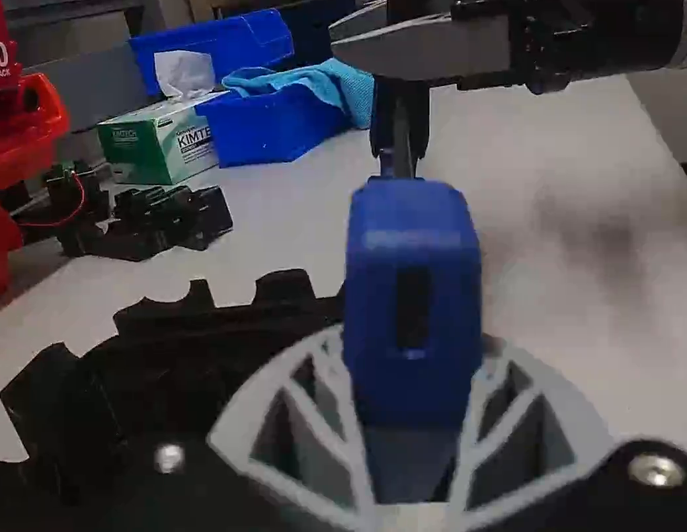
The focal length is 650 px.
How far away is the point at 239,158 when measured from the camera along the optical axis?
714 millimetres

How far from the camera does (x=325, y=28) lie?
3.443 ft

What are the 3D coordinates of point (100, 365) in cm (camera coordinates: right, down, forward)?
(-8.8, 3.7, 24.3)

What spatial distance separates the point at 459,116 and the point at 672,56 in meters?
0.430

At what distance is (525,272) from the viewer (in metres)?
0.344

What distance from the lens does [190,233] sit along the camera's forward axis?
1.641 ft

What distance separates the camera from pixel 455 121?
2.262 feet

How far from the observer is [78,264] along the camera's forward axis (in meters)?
0.531

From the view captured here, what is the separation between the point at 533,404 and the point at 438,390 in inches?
0.77

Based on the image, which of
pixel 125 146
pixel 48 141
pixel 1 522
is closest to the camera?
pixel 1 522

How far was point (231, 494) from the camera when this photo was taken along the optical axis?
3.11 inches

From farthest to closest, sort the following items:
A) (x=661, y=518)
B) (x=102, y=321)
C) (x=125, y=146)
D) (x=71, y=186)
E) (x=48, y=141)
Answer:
(x=125, y=146) → (x=71, y=186) → (x=48, y=141) → (x=102, y=321) → (x=661, y=518)

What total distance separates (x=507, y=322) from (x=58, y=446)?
19.5cm

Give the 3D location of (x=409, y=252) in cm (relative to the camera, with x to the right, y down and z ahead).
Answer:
(1.1, -0.2, 10.4)

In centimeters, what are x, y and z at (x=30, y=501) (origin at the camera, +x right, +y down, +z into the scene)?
(-8.5, 6.5, 17.8)

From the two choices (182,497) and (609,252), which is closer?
(182,497)

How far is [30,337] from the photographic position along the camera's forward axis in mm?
420

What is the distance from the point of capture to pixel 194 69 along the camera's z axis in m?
0.749

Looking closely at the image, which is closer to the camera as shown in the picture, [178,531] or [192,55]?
[178,531]

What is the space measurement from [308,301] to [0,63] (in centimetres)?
32.4

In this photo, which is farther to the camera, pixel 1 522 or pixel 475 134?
pixel 475 134

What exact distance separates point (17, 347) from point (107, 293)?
0.235 ft

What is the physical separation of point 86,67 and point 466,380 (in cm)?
75.4
